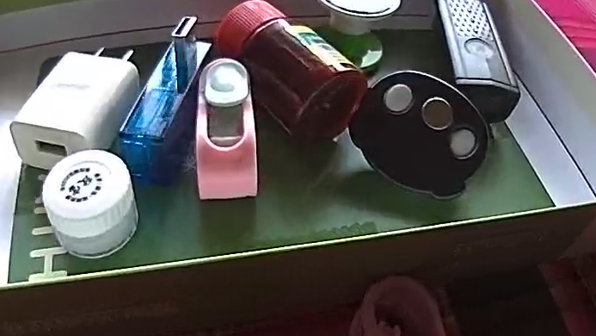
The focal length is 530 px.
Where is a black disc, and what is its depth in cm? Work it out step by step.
Pixel: (424, 133)
Opposite edges: (360, 102), (483, 163)
Size in pixels = sqrt((483 - 360)^2 + (163 - 102)^2) = 137 px
Real size: about 4.6 cm
Depth = focal length * real size / size in pixels = 530 * 4.6 / 137 = 17.8 cm
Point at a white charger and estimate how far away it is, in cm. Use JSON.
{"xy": [74, 108], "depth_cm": 14.6}
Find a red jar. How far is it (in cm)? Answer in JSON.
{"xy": [302, 69], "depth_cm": 16.3}
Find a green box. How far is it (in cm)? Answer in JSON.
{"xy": [243, 298], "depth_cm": 12.6}
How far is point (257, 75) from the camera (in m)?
0.171
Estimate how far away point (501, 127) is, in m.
0.212
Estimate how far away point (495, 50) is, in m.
0.206
